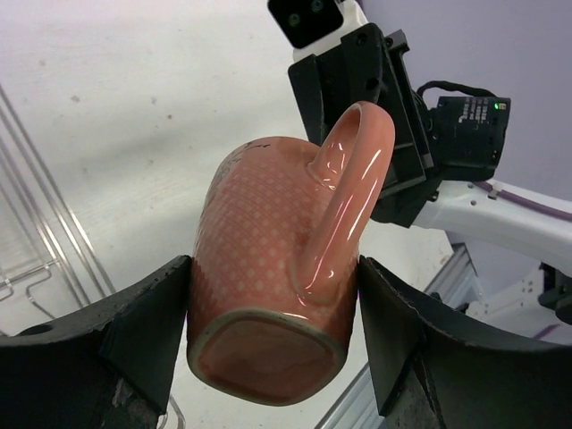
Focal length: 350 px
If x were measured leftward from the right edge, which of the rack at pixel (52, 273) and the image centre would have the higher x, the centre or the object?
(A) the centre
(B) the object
B
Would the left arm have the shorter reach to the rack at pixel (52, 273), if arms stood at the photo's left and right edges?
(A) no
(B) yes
B
